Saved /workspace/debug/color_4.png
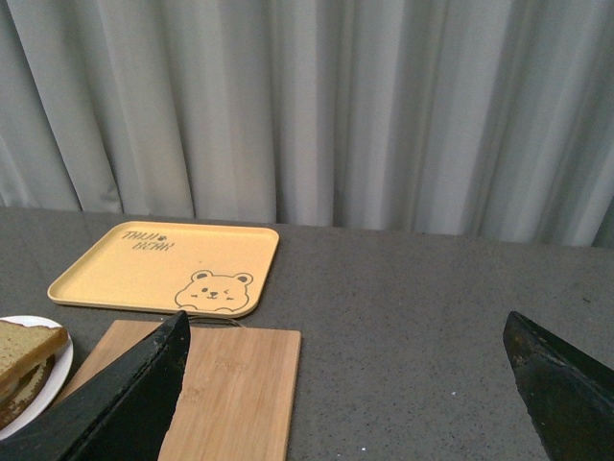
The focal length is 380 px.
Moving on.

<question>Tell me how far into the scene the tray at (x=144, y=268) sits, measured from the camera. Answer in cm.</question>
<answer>60.7</answer>
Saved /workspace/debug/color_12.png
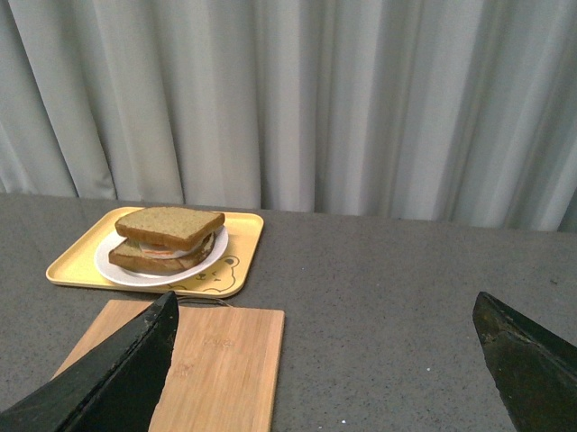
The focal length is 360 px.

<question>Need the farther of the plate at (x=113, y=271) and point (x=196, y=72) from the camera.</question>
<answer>point (x=196, y=72)</answer>
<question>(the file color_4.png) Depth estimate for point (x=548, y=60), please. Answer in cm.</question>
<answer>57.1</answer>
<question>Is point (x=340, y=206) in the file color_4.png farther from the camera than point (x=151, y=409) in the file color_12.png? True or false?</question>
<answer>True</answer>
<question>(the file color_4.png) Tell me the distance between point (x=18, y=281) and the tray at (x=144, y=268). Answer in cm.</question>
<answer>18.8</answer>
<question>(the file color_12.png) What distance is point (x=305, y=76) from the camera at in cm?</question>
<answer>59.9</answer>
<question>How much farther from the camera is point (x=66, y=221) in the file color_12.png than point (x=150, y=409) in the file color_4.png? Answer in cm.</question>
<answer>61.5</answer>
